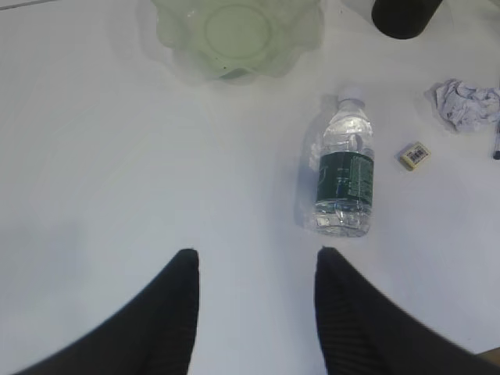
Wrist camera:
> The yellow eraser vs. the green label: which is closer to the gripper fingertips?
The green label.
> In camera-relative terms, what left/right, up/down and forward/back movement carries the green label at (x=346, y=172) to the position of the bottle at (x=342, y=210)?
0.6 centimeters left; 4.0 centimeters down; 0.8 centimeters back.
